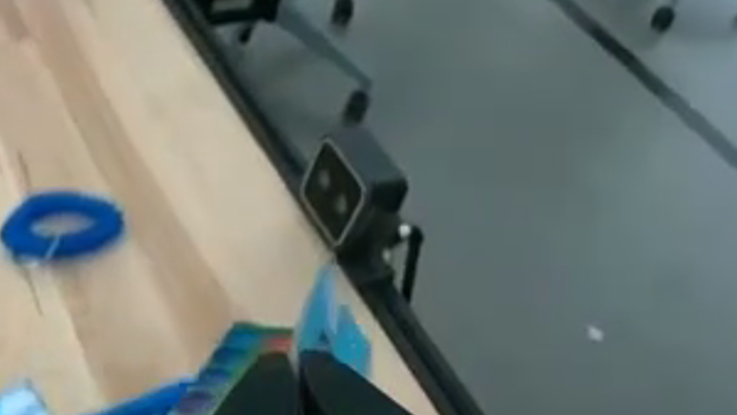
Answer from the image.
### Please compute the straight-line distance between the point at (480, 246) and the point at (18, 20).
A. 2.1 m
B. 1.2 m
B.

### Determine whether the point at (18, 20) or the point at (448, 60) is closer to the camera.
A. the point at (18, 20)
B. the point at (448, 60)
A.

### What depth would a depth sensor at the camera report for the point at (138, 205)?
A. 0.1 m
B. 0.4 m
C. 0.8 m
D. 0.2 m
B.

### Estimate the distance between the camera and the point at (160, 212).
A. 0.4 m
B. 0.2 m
A.

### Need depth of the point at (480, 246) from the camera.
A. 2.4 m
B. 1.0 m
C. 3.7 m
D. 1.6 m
D.

